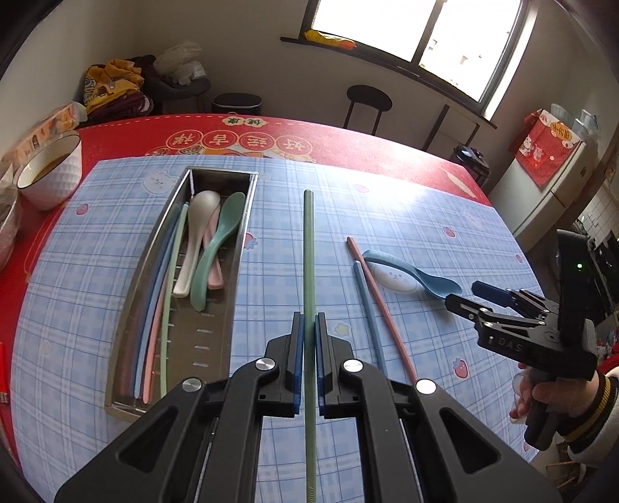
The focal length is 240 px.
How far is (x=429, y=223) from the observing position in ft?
1.229

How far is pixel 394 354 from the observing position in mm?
220

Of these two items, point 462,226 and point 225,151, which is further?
point 462,226

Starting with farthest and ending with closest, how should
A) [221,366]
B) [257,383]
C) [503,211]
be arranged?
[503,211], [221,366], [257,383]

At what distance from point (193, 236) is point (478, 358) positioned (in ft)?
1.250

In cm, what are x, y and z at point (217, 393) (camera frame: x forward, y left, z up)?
(6.9, 3.1, -4.8)

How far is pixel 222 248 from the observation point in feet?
0.808

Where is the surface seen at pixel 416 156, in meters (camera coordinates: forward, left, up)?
(0.558, -0.294, 0.274)

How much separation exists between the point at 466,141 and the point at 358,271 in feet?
5.590

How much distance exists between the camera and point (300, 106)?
1064 millimetres

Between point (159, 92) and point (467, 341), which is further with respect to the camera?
point (159, 92)

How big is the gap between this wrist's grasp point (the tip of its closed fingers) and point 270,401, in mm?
67

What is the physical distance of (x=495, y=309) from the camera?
0.961 feet

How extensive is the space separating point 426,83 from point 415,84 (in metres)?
0.068

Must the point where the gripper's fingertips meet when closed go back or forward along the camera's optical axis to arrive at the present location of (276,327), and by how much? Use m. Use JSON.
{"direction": "forward", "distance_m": 0.082}

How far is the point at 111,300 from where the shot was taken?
17.9cm

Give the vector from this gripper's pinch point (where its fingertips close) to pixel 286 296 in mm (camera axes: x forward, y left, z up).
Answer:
(105, 21, -4)

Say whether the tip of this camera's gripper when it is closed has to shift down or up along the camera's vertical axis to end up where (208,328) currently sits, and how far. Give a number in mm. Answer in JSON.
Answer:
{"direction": "down", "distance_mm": 30}

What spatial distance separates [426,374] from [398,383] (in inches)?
7.42

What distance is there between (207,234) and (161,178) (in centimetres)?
15.3

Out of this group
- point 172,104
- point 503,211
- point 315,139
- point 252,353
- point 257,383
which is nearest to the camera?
point 257,383

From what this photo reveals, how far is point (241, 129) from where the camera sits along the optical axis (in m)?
0.429

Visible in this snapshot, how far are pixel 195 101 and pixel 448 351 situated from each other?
130.5cm

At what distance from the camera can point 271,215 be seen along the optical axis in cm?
29.6

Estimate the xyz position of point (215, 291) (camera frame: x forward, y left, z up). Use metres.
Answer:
(0.217, 0.089, -0.033)

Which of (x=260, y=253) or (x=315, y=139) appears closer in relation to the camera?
(x=260, y=253)

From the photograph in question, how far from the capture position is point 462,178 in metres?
0.577
